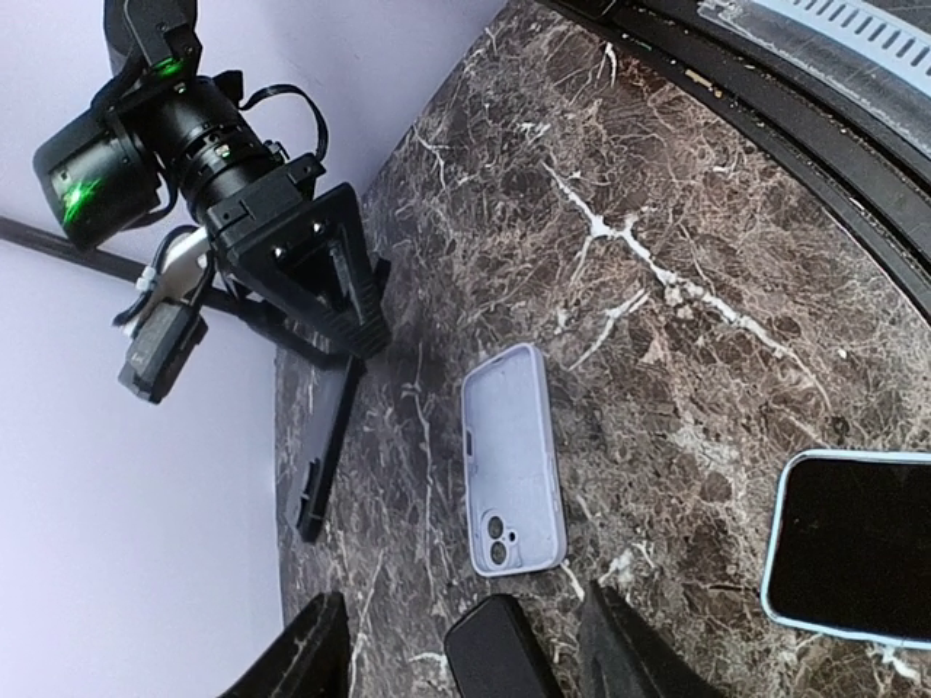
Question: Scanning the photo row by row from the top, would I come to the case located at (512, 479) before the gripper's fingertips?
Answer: yes

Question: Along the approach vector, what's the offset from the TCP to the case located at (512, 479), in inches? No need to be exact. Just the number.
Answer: 8

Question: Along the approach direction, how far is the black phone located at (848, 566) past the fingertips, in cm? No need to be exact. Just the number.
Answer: 3

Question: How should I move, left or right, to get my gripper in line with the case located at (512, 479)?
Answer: right

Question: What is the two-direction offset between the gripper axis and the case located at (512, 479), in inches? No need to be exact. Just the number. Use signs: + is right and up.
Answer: [+1, -5]

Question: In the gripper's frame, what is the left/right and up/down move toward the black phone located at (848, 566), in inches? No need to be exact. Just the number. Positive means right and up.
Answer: [+6, -2]

